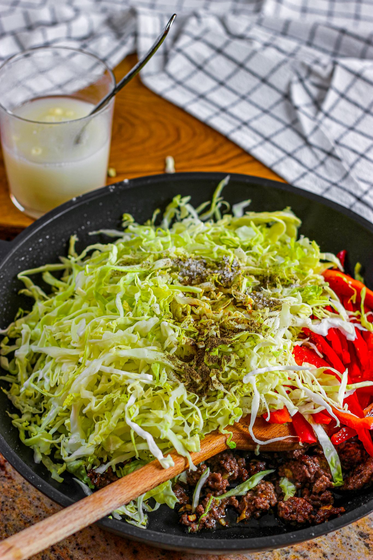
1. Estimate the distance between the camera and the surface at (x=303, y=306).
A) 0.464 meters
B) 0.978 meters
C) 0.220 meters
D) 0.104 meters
A
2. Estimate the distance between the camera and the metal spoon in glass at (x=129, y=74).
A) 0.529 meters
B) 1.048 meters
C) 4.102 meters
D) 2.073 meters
A
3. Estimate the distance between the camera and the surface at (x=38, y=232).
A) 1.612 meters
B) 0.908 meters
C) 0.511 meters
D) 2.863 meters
C
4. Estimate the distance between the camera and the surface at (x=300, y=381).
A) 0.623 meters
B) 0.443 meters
B
